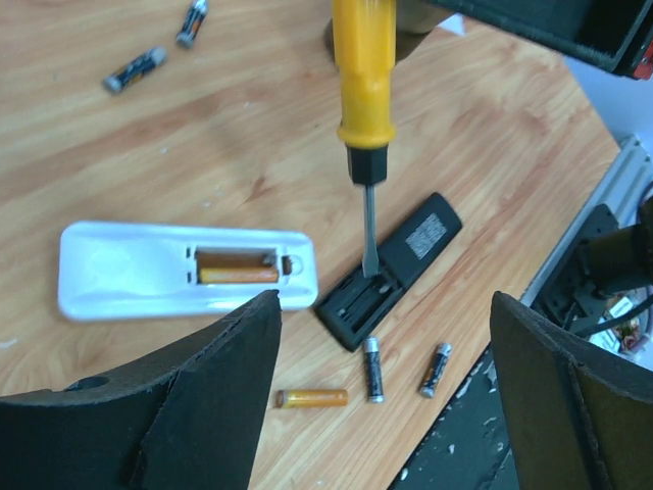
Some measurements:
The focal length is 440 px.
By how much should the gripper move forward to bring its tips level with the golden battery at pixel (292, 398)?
0.5 in ahead.
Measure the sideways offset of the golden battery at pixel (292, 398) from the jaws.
Probably 2.1 in to the left.
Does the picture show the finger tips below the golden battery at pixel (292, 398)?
No.
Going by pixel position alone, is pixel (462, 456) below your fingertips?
Yes.
